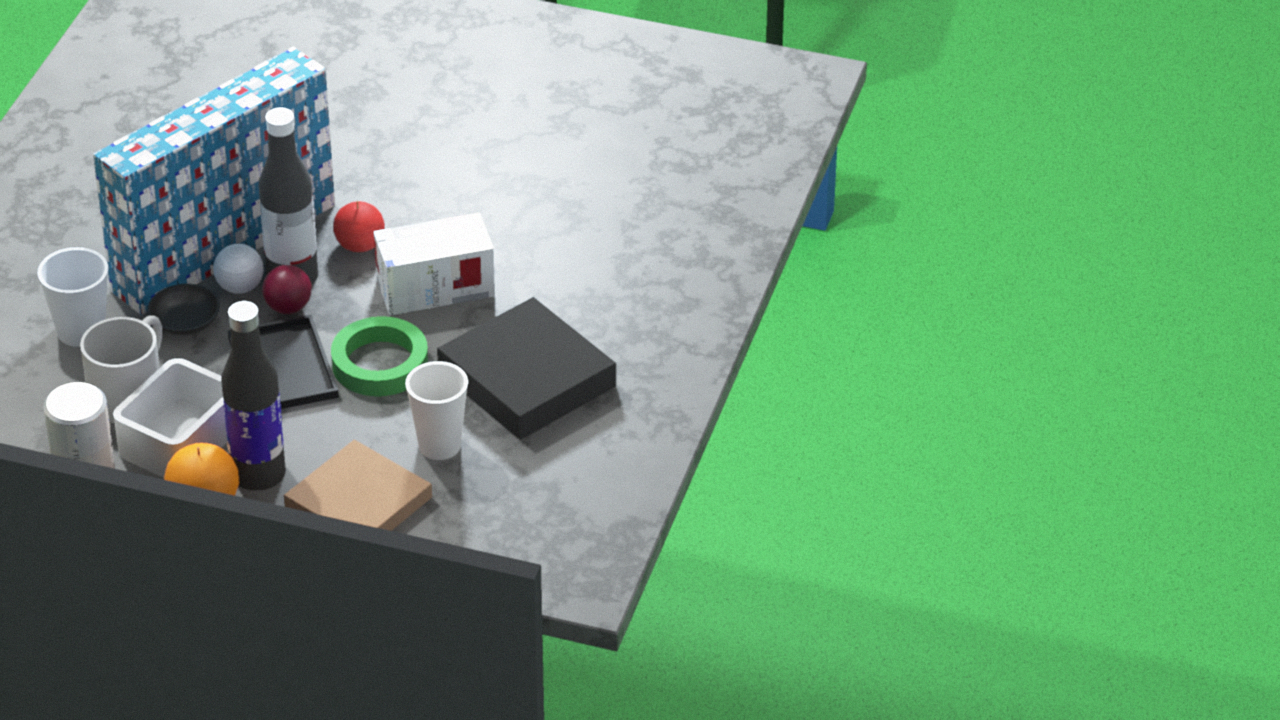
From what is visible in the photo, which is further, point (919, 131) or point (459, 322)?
point (919, 131)

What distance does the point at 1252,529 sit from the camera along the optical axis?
506.7cm

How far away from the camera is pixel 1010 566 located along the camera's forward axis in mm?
5009

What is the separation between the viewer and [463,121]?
4.277 meters

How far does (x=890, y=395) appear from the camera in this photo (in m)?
5.278

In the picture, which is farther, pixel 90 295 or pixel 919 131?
pixel 919 131

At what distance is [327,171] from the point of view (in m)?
4.114

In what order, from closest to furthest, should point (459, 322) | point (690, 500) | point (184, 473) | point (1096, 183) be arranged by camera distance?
point (184, 473), point (459, 322), point (690, 500), point (1096, 183)

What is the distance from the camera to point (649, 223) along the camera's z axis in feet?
13.561

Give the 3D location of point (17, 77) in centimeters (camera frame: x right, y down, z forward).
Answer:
(-103.8, -47.1, 585.6)

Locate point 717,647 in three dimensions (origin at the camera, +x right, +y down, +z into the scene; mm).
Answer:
(108, 400, 4888)

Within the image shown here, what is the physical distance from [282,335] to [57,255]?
26.7cm

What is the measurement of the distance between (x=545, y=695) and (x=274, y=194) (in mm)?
1121

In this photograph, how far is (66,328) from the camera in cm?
394.5

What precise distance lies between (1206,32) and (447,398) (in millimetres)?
2505

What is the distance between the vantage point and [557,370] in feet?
12.748

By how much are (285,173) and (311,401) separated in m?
0.260

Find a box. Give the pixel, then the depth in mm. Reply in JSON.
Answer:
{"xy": [360, 489], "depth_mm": 3764}
